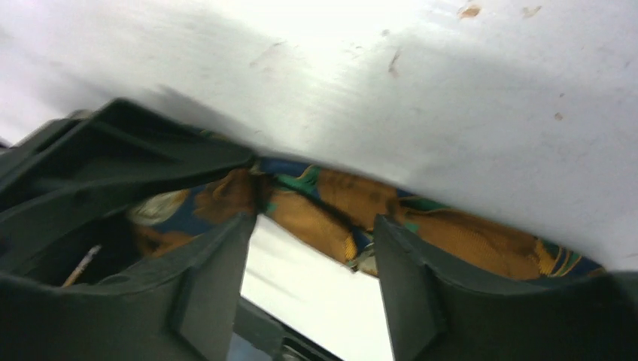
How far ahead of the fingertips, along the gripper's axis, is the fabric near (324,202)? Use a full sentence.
Measured along the approach axis, the fingertips are short of the fabric near (324,202) by 2.2 cm.
